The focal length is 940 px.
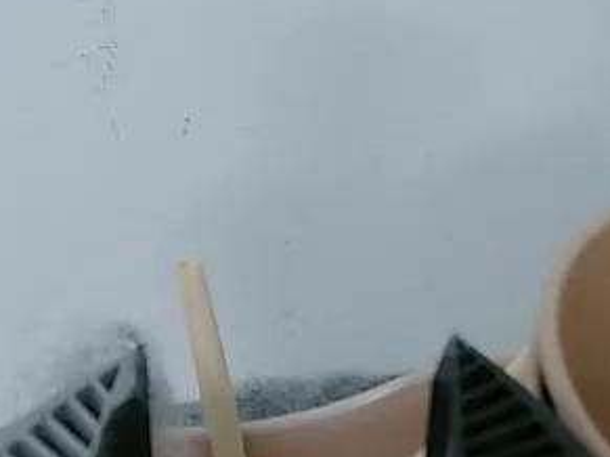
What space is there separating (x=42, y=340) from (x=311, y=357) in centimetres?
10.6

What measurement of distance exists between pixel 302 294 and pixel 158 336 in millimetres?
59

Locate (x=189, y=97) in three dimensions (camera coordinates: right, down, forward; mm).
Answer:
(-37, -42, 304)

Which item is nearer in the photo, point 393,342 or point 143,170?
point 143,170

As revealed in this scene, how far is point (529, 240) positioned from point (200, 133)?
0.136 m

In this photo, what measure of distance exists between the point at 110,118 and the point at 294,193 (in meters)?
0.072

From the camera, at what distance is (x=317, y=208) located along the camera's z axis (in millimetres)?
342

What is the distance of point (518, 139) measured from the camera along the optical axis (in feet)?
1.107

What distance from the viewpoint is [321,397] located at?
1.216 ft

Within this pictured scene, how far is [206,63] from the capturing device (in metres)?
0.297

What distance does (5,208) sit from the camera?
0.322 metres

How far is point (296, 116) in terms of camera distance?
0.315m

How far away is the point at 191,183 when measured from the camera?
1.074 ft

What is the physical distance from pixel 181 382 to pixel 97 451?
26.9 cm

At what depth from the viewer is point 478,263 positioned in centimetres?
36.8

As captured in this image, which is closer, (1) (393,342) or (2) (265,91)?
(2) (265,91)

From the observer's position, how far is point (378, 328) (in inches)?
14.98

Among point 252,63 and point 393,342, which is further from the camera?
point 393,342

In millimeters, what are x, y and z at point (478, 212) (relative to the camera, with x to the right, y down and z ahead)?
(64, -6, 355)

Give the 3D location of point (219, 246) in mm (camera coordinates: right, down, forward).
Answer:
(-32, 7, 346)

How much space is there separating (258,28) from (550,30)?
9.5 centimetres
